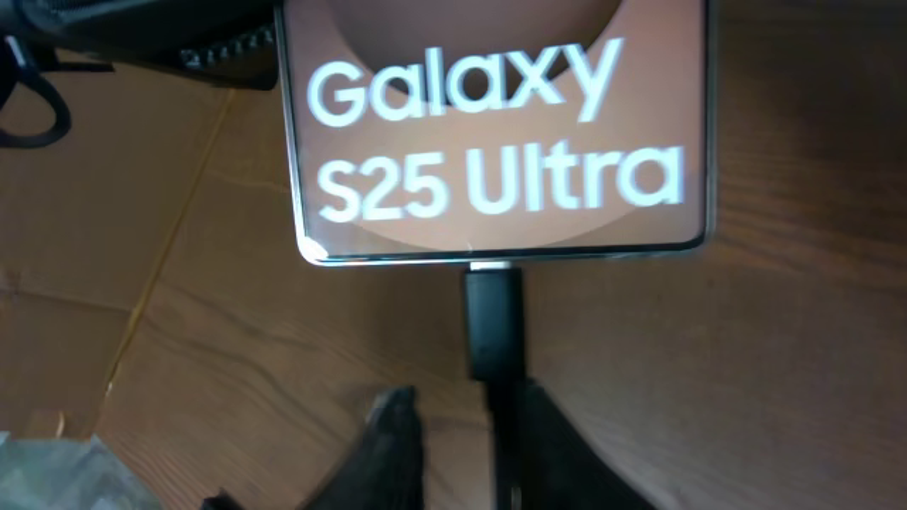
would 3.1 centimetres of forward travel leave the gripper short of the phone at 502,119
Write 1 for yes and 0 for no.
0
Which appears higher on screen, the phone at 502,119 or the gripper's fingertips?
the phone at 502,119
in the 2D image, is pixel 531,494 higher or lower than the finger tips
lower
